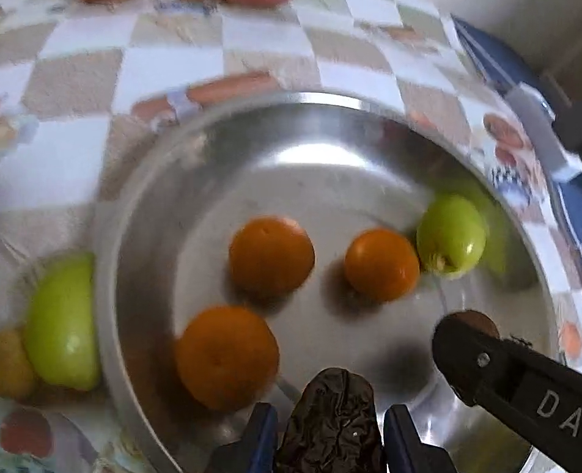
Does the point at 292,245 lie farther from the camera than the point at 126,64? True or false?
False
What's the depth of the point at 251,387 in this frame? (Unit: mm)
Approx. 119 mm
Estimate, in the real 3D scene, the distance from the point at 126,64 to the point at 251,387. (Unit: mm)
Approx. 207 mm
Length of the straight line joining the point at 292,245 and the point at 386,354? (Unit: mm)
Approx. 72 mm
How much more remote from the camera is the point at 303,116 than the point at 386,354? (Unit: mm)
Approx. 27 mm
